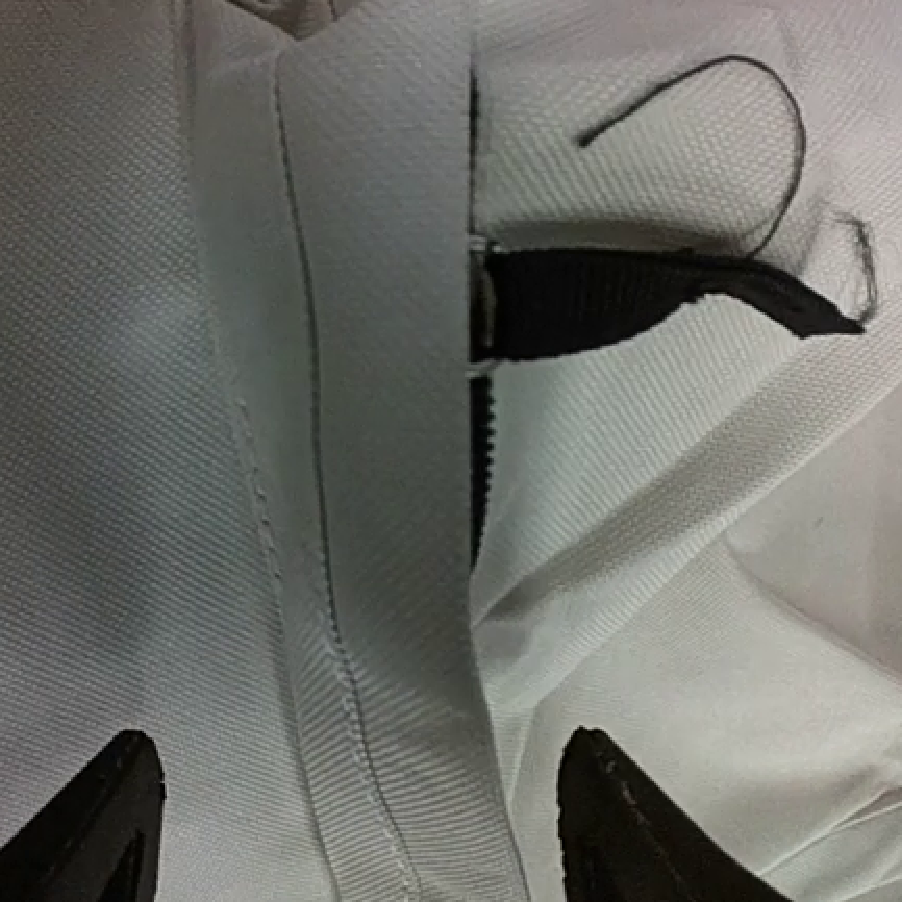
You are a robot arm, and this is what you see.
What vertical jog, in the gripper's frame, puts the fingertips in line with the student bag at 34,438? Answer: up 0.041 m
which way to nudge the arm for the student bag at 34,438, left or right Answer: left
